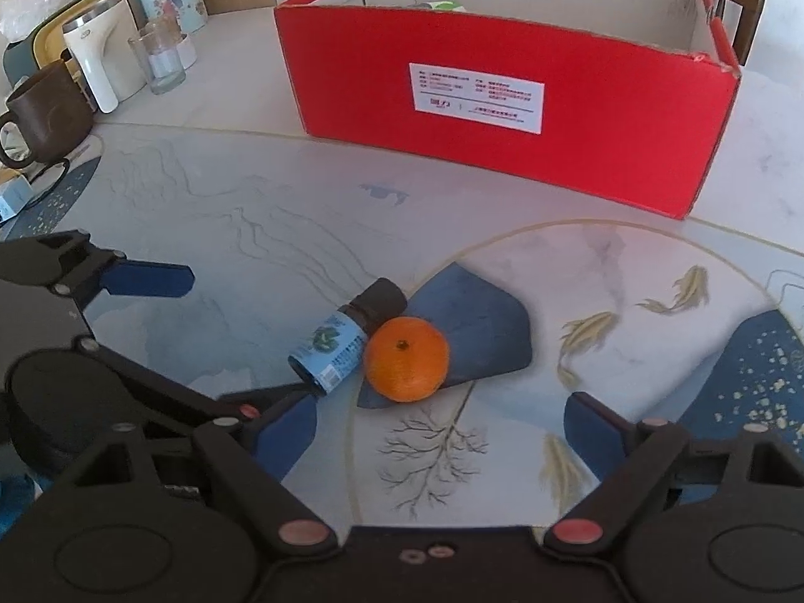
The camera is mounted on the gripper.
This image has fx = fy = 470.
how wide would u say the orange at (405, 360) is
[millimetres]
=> 37
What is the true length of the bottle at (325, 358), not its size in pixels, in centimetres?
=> 6.2
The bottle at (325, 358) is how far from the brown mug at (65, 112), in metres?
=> 0.479
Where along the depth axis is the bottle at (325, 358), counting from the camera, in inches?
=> 7.7
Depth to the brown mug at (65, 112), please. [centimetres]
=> 37.3
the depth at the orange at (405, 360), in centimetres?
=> 18.8
